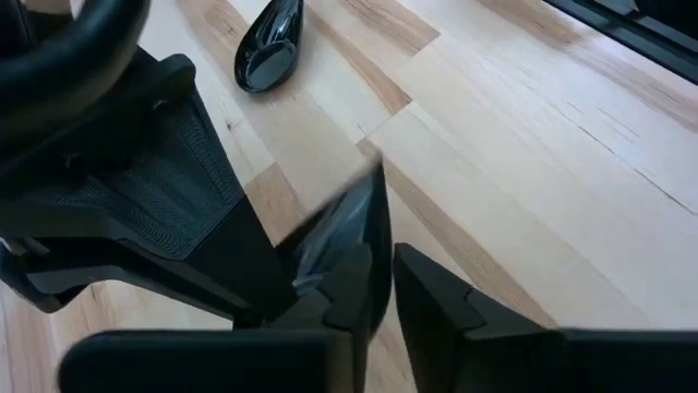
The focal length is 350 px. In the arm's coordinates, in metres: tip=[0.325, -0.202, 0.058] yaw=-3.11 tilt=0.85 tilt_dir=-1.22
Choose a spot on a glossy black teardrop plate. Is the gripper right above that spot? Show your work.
Glossy black teardrop plate: at (269, 45)
Spot straight below the gripper: (420, 298)
Gap right in the image ≈ -0.086 m
Gap up in the image ≈ 0.173 m
Image right, in the arm's axes = (cos(yaw), sin(yaw)) = (cos(-3.11), sin(-3.11)) = (-1.000, -0.032)
Image up, in the arm's axes = (-sin(yaw), cos(yaw)) = (0.032, -1.000)
Move = gap right × image right + gap up × image up = -0.086 × (-1.000, -0.032) + 0.173 × (0.032, -1.000) = (0.092, -0.170) m
Goal = tip + move = (0.325, -0.202) + (0.092, -0.170) = (0.417, -0.372) m
Length of the move = √(0.092² + (-0.170)²) = 0.193 m
Lined up (within 0.02 m)? 0.193 ≥ 0.02, so no
